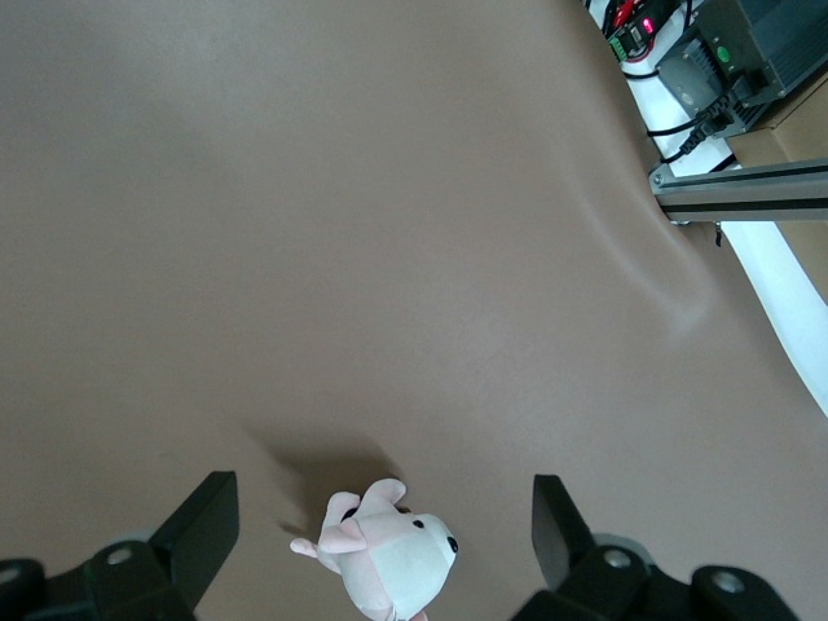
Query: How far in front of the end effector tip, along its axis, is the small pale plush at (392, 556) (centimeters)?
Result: 25.1 cm
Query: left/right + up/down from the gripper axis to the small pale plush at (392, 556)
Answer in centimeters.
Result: 1.2 cm to the left, then 16.8 cm down
